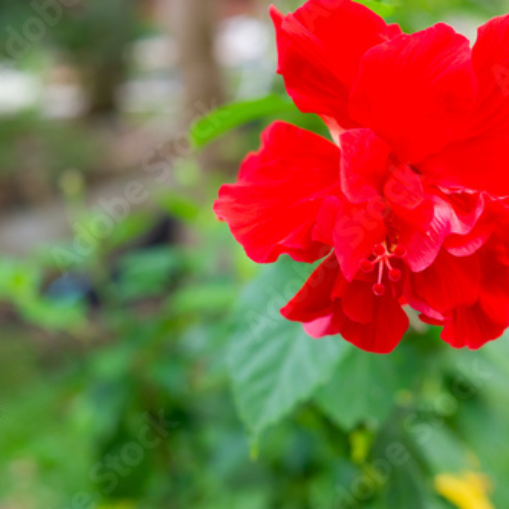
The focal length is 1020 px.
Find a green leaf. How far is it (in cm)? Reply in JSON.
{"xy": [275, 350], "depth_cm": 35.8}
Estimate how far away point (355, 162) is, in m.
0.287
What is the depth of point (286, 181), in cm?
29.5
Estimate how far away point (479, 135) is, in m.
0.299
